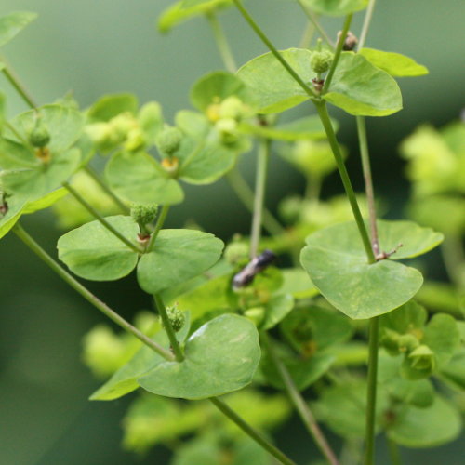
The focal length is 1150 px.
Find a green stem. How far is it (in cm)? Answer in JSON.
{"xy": [89, 294], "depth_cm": 12.3}
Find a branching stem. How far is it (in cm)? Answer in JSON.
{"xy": [345, 179], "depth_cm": 12.0}
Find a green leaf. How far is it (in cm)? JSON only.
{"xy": [364, 278], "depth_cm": 12.7}
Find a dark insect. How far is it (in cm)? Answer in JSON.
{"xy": [253, 269], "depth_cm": 14.2}
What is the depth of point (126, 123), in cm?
11.3
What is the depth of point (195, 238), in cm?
12.2
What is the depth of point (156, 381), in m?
0.123
